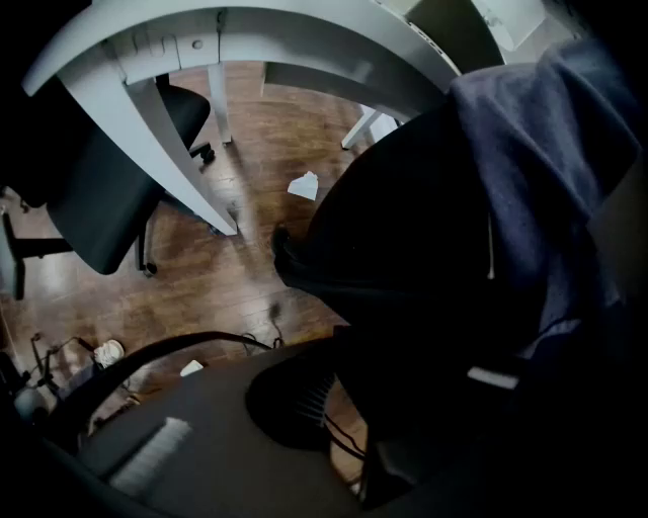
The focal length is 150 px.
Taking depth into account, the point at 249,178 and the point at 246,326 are 25 inches apart.
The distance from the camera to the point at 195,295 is 20 inches.
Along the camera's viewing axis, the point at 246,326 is 23 inches out.
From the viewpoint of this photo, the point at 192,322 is 19 inches away.
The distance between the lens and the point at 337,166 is 29 inches.
